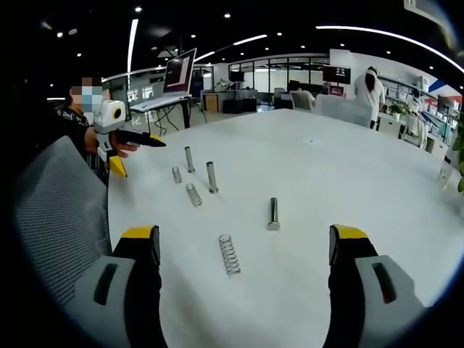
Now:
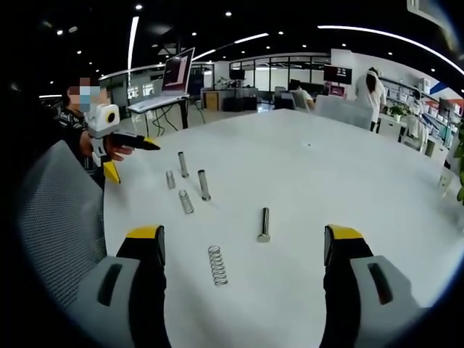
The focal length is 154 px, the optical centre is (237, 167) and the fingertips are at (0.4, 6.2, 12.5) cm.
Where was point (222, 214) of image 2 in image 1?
[230, 206]
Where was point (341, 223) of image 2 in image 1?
[345, 222]
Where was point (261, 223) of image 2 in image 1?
[270, 212]
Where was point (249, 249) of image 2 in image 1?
[260, 237]
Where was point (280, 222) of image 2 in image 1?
[288, 213]
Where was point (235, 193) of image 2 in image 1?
[242, 186]
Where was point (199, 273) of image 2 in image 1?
[209, 264]
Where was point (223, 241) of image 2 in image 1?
[233, 231]
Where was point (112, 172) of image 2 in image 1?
[118, 166]
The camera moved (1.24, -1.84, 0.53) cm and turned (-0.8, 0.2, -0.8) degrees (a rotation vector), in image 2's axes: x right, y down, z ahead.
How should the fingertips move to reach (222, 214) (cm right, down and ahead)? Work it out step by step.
Same point in image 1: (230, 206)
Lens distortion: too large to triangulate
Estimated depth ≈ 25.2 cm
Right of the camera ≈ -2.7 cm
Down from the camera ≈ 8.1 cm
Offset = (right, down, depth) - fingertips = (-2.7, 8.1, 25.2) - (0.4, 6.2, 12.5) = (-3.1, 1.9, 12.7) cm
Would the fingertips close on that exact spot? no
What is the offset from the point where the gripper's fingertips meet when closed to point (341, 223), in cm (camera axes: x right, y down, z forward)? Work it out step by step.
Same point in image 1: (345, 222)
Lens distortion: too large to triangulate
Estimated depth ≈ 21.2 cm
Right of the camera ≈ 18.1 cm
Down from the camera ≈ 9.9 cm
Offset = (right, down, depth) - fingertips = (18.1, 9.9, 21.2) - (0.4, 6.2, 12.5) = (17.7, 3.7, 8.7) cm
Would the fingertips close on that exact spot? no
